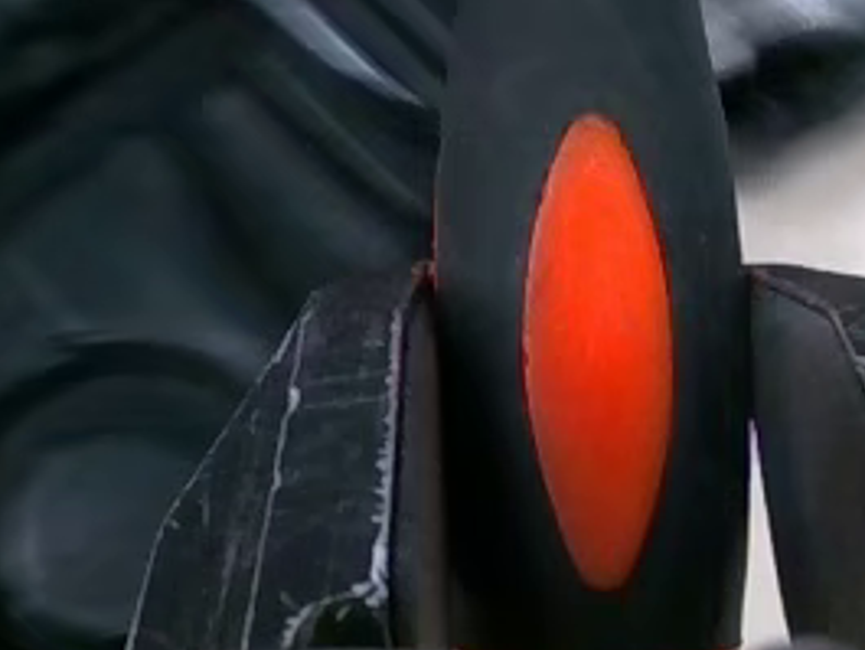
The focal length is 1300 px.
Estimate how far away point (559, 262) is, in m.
0.100
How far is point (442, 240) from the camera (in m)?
0.108
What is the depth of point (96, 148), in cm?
21.8
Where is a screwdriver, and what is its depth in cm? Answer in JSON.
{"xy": [592, 292], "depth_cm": 10.0}
